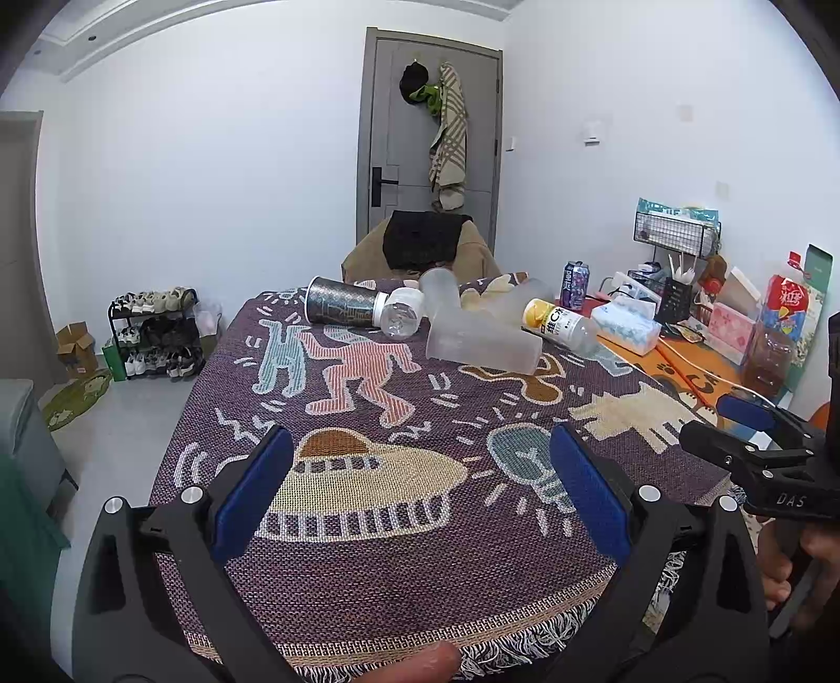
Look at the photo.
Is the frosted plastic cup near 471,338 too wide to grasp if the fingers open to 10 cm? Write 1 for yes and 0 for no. 0
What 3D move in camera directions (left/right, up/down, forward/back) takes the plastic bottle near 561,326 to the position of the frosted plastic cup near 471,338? 16.8 cm left, 2.0 cm down, 7.1 cm back
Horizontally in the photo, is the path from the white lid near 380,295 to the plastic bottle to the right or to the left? Right
